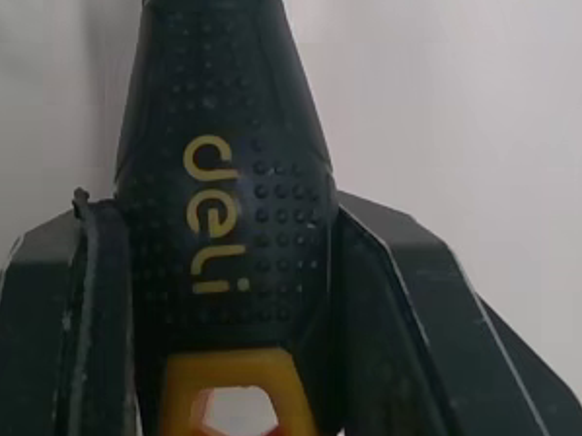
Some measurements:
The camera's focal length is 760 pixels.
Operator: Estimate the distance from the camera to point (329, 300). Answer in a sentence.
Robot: It's 84 mm away.
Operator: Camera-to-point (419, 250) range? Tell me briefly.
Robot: 77 mm, roughly.
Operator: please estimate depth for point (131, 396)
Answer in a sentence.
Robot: The camera is 66 mm from point (131, 396).
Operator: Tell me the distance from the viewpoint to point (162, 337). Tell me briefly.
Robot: Roughly 80 mm from the viewpoint.
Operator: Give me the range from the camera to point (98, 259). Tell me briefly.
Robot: Maybe 73 mm.
